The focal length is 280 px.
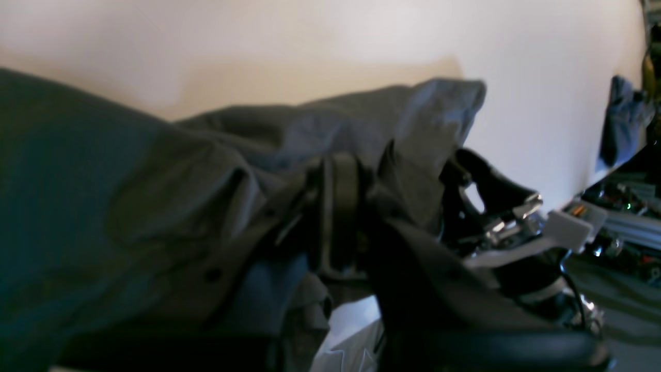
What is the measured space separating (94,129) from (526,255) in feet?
1.088

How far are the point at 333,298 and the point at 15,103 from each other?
9.52 inches

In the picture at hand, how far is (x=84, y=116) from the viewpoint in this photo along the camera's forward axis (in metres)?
0.135

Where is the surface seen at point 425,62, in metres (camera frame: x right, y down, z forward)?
(0.090, -0.128, 0.282)

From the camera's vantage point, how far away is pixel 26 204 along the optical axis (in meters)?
0.126

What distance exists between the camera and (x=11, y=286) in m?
0.127

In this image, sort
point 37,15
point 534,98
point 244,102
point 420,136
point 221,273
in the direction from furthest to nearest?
point 534,98
point 420,136
point 244,102
point 37,15
point 221,273

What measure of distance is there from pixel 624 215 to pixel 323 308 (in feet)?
3.533

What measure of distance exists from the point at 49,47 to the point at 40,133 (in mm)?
41

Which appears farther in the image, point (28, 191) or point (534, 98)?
point (534, 98)

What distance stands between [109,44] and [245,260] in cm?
14.9

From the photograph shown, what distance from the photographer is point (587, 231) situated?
236 millimetres

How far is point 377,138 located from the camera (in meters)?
0.240

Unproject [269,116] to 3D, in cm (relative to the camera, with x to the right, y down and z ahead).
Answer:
(-4.4, -4.8, 18.5)

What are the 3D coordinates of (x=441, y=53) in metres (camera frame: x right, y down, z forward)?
(0.111, -0.142, 0.295)

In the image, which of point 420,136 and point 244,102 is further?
point 420,136

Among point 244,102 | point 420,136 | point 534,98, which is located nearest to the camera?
point 244,102

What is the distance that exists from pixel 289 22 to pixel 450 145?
196 millimetres

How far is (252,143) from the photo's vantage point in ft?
0.589

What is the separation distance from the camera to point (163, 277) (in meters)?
0.161

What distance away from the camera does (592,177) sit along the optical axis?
72.3 centimetres

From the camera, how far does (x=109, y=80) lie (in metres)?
0.145

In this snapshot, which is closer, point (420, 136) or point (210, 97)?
point (210, 97)
